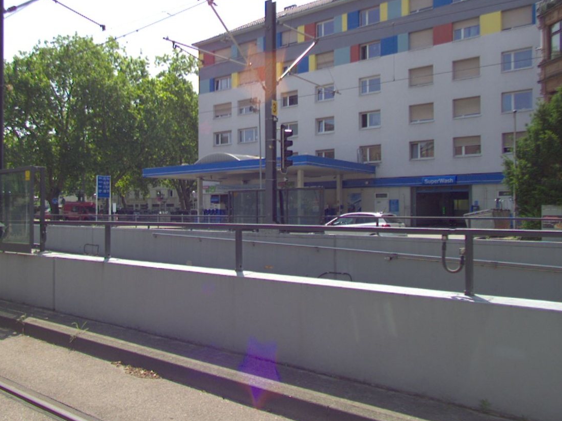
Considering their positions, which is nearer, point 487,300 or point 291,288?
point 487,300

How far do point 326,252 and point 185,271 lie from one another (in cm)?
464

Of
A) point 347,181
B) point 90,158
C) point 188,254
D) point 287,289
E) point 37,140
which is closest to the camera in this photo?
point 287,289

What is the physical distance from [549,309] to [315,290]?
15.4 ft

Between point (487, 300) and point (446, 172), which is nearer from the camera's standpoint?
point (487, 300)

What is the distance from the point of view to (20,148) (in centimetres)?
5162

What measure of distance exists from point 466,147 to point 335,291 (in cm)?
3041

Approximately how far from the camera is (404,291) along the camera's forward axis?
474 inches

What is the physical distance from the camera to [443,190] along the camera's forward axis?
4105 centimetres

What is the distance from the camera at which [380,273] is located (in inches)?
485

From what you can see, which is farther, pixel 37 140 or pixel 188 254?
pixel 37 140

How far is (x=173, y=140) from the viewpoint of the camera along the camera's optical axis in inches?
2744

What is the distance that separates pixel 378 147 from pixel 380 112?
9.11 feet

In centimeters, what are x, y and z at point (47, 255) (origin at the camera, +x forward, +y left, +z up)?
(645, 313, -59)

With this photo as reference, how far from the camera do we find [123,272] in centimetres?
1610

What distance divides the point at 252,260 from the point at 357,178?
30041 millimetres

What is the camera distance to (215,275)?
14650mm

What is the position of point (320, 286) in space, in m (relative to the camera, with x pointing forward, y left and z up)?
(13.06, -0.93, -1.84)

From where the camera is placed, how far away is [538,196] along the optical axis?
23.1 meters

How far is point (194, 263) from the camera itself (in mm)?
15468

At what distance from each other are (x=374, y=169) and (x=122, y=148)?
28.3 m

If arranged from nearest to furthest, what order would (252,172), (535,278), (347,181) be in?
1. (535,278)
2. (252,172)
3. (347,181)

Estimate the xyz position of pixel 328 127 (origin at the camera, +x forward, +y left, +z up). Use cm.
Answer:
(4617, -407, 721)
